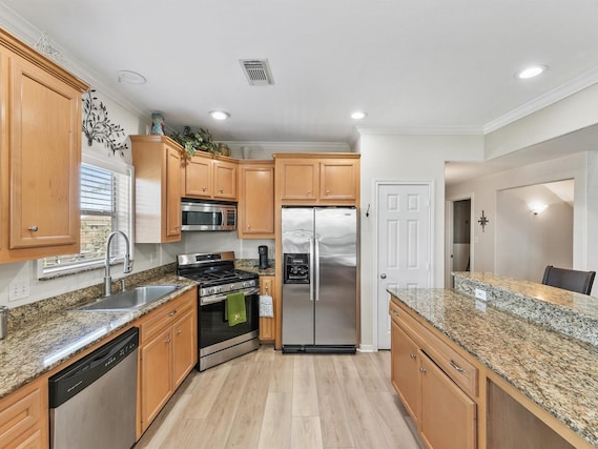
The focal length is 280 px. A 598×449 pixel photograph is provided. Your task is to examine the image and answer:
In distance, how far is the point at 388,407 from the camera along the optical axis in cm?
228

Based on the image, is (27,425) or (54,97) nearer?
(27,425)

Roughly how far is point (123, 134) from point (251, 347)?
258 centimetres

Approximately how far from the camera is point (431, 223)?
10.8 ft

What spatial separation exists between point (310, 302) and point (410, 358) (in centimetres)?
143

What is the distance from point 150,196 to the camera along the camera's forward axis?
274cm

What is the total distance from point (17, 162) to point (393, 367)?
272cm

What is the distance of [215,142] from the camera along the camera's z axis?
3.87 metres

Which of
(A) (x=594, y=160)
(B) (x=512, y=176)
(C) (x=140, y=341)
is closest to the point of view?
(C) (x=140, y=341)

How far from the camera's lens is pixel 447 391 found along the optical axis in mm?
1444

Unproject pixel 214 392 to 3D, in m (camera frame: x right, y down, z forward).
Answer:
(-0.74, 1.50, 2.52)

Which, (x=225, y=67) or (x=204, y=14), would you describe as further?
(x=225, y=67)

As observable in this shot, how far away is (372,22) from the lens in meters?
1.59

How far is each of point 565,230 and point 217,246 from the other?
5.74 meters

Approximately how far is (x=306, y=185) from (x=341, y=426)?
7.73ft

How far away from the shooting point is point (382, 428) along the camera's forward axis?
2.04 metres

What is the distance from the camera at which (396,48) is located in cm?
182

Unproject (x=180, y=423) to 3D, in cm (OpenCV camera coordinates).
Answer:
(-89, 150, 215)

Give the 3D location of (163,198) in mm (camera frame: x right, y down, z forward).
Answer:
(-1310, -256, 2759)

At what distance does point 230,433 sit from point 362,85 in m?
2.87

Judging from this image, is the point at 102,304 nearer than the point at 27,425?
No

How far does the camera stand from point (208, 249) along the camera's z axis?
3857 millimetres

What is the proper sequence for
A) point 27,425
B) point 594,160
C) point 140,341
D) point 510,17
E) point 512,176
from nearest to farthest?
point 27,425
point 510,17
point 140,341
point 594,160
point 512,176
